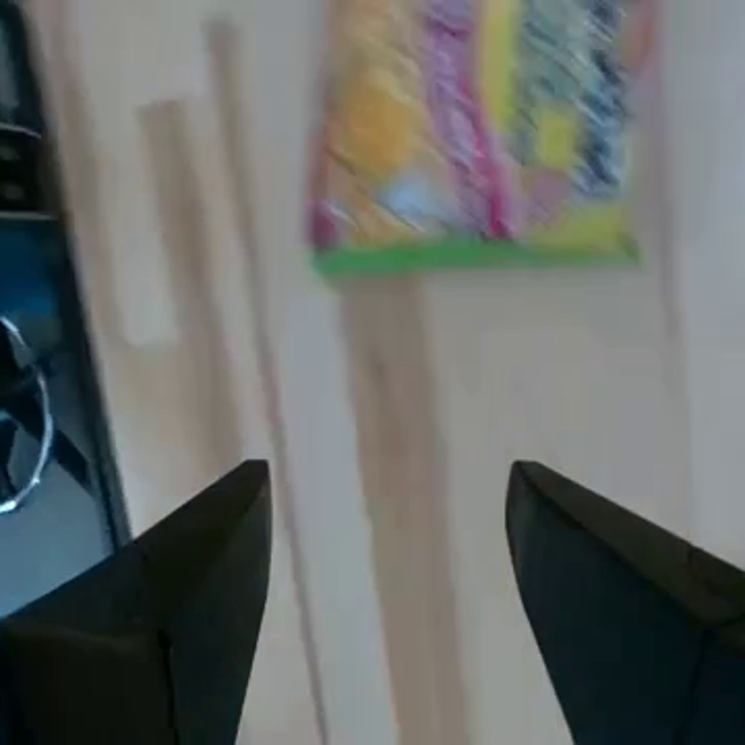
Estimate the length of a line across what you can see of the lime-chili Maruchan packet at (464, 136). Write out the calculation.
Physical size ≈ 10.6 cm
Edge pixels: (319, 136), (634, 136)
Apparent size = 634 − 319 = 315 px
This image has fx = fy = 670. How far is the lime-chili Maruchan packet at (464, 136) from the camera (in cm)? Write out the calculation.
Distance from the camera = focal length × physical size ÷ apparent size = 670 × 10.6 ÷ 315 = 22.5 cm
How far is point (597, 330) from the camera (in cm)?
25.5
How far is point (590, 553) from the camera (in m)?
0.08
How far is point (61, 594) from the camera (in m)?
0.06
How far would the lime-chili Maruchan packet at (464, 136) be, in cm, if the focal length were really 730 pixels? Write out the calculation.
Distance from the camera = focal length × physical size ÷ apparent size = 730 × 10.6 ÷ 315 = 24.6 cm
